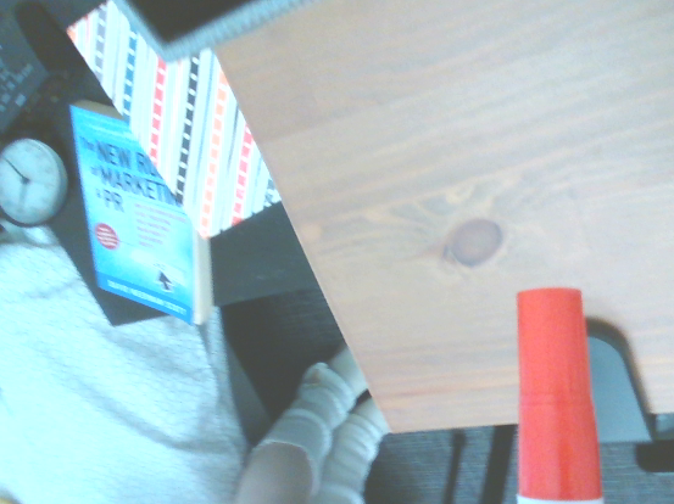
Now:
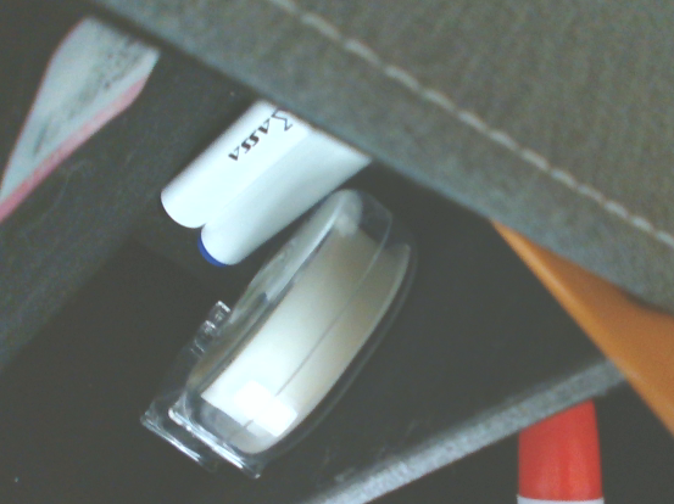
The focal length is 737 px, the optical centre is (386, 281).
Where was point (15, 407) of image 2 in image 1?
out of view
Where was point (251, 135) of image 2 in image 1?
out of view
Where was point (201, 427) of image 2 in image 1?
out of view
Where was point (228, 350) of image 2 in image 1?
out of view
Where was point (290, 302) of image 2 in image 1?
out of view
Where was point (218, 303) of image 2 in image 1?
out of view
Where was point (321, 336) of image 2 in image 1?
out of view
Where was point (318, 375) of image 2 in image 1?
out of view
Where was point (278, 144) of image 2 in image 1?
out of view
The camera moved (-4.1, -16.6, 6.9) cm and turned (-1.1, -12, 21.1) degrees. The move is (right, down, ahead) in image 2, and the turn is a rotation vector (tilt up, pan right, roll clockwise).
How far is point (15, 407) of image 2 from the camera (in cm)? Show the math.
In image 1: out of view, so can't triangulate
Depth by eye ≈ 19.7 cm
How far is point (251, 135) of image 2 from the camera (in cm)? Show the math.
In image 1: out of view, so can't triangulate
Depth by eye ≈ 19.2 cm
